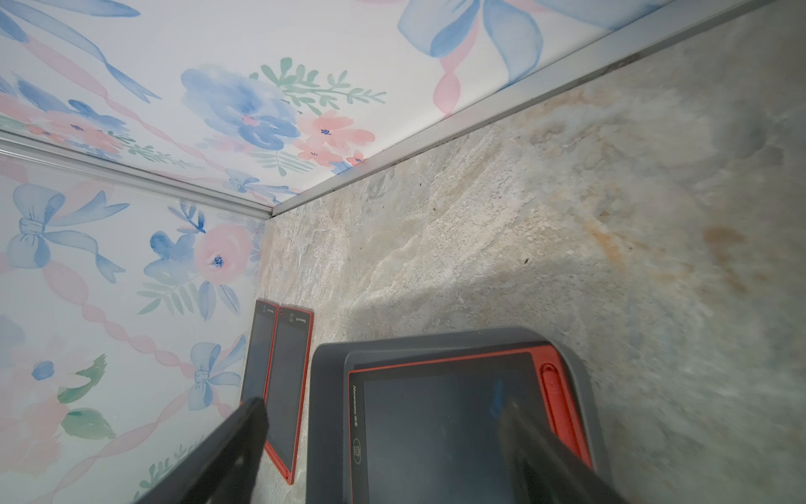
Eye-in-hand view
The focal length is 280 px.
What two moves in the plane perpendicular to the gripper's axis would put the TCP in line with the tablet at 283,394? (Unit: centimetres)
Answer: 17.1 left; 32.0 down
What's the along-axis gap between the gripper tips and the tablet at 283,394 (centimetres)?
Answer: 25.8
